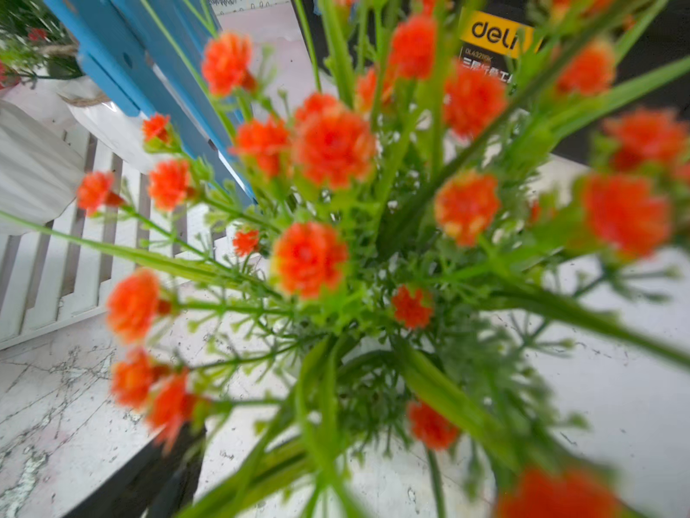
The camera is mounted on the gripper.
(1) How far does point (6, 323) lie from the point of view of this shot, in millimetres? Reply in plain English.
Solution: Seen from the camera, point (6, 323) lies at a depth of 217mm.
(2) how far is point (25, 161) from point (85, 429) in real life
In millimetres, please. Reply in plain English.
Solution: Measured in 3D, the distance from point (85, 429) to point (25, 161) is 194mm.
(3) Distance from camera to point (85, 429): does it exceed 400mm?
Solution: no
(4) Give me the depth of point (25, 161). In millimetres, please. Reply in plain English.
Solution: In camera coordinates, point (25, 161) has a depth of 221mm.
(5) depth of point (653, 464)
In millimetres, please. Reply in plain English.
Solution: In camera coordinates, point (653, 464) has a depth of 142mm.
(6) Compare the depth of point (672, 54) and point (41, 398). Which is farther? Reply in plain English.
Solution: As for point (672, 54) and point (41, 398), the farther away is point (41, 398).
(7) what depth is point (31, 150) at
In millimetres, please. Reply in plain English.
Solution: From the viewpoint of this photo, point (31, 150) is 224mm away.
